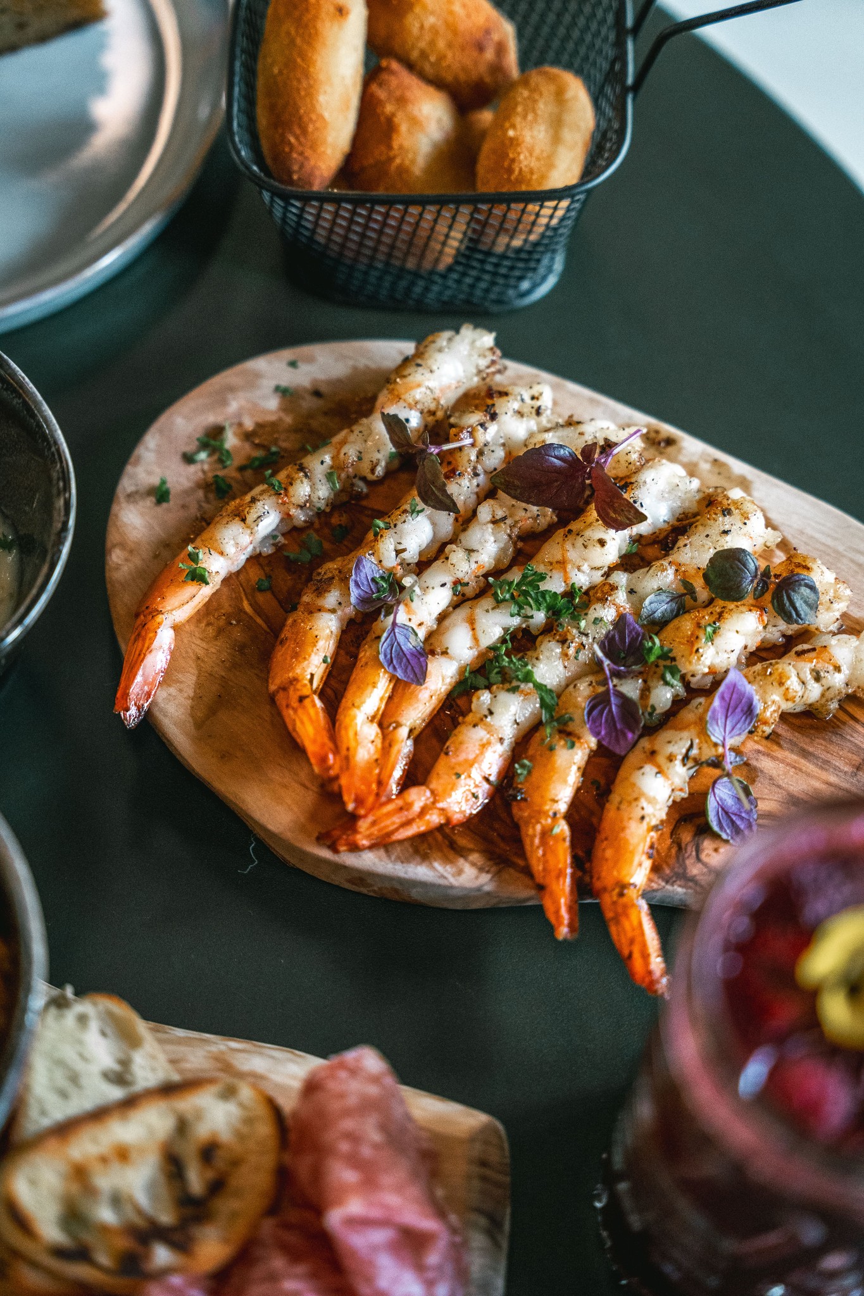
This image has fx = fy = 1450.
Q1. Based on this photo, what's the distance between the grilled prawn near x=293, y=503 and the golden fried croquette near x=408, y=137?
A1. 11.6 cm.

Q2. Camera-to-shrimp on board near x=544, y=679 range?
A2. 34.7 cm.

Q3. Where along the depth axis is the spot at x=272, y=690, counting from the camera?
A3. 35.1 cm.

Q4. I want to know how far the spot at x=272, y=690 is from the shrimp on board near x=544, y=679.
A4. 6.6 cm.

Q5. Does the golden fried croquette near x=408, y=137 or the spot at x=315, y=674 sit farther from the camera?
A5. The golden fried croquette near x=408, y=137.

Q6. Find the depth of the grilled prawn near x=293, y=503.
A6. 37.1 cm.

